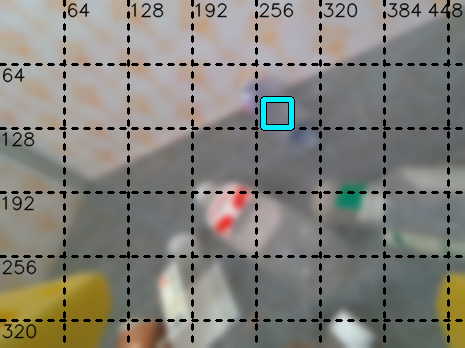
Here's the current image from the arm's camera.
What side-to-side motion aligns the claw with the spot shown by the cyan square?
6 mm to the right
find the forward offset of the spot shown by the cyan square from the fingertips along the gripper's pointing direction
325 mm
